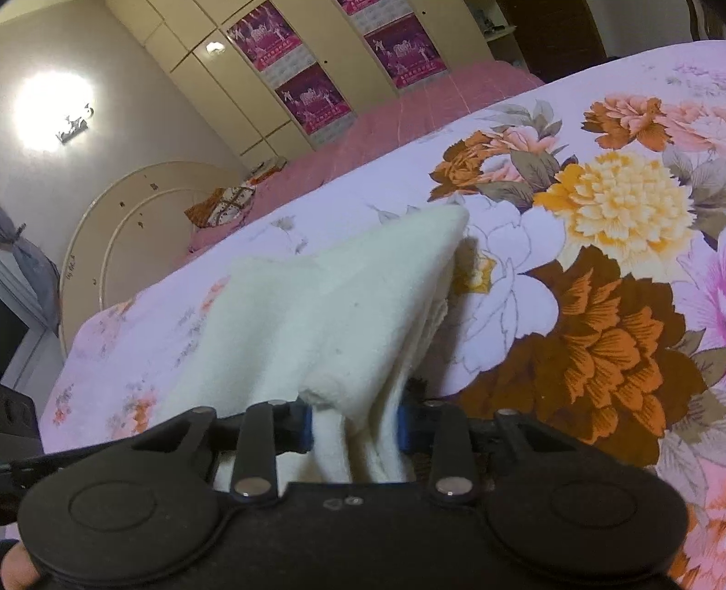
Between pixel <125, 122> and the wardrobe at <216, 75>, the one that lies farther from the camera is the wardrobe at <216, 75>.
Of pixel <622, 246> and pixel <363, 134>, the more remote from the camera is pixel <363, 134>.
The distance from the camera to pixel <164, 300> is 2 feet.
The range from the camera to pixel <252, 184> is 7 feet.
